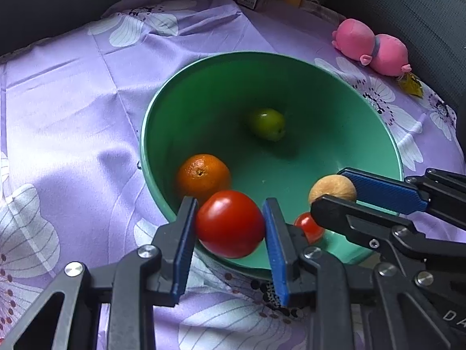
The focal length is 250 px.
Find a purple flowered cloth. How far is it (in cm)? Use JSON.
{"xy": [25, 180], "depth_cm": 16.1}
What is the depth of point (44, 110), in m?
0.240
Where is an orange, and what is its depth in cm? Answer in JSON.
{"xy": [204, 174], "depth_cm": 18.6}
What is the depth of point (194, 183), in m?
0.184
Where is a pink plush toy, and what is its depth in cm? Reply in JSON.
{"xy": [387, 55], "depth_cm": 41.8}
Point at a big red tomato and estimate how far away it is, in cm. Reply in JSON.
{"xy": [229, 220], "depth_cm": 10.0}
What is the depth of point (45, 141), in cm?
21.4
